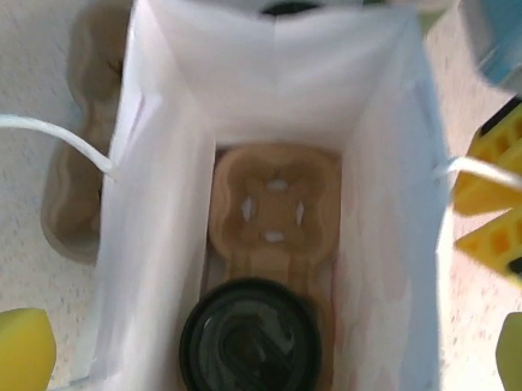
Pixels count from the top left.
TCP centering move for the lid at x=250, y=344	left: 0.014m and down: 0.156m
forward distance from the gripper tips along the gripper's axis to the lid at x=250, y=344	0.137m
